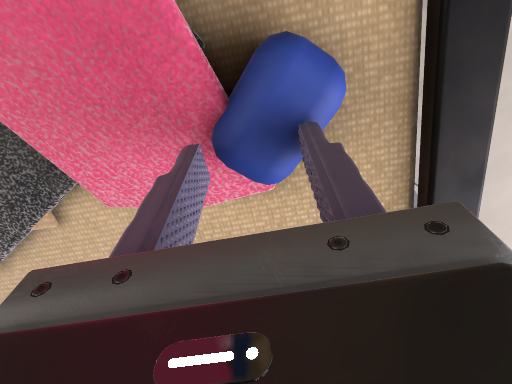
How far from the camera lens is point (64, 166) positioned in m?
0.23

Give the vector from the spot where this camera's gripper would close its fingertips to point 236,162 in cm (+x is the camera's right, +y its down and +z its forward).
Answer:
(-1.0, 0.5, 0.7)

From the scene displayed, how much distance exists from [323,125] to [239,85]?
0.05 meters

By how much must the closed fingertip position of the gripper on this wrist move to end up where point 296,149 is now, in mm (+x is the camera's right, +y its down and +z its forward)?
(26, -2, 3)

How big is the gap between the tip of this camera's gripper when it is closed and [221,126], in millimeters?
25

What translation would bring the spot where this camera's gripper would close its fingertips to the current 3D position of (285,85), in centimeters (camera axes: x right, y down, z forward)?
(1.8, -3.4, -1.7)

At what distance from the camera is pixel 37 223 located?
10.41 inches

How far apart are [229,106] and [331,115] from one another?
0.197 ft

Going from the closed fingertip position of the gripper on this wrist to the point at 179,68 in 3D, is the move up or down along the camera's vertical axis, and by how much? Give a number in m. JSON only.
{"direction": "up", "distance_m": 0.044}

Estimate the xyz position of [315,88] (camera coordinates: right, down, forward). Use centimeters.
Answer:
(3.2, -5.6, 16.9)

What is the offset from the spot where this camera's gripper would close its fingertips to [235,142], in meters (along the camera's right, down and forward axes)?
(-0.010, -0.006, 0.000)

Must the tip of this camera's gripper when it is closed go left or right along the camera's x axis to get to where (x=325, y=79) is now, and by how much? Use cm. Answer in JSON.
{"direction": "right", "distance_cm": 3.9}

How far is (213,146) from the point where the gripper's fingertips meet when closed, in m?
0.03

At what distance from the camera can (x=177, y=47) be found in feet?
0.53

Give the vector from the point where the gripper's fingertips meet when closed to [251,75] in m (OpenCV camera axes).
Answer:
(0.000, -0.041, -0.011)

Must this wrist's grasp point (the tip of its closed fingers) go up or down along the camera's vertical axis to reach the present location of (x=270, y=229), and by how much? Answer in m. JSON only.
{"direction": "down", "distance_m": 0.056}

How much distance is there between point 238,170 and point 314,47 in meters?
0.08

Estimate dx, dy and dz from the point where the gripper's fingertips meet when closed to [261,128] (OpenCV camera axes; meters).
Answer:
(0.005, -0.013, -0.005)

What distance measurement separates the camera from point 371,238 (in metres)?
0.07

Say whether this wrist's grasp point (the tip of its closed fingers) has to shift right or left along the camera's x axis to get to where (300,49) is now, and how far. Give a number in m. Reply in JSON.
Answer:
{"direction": "right", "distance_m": 0.025}
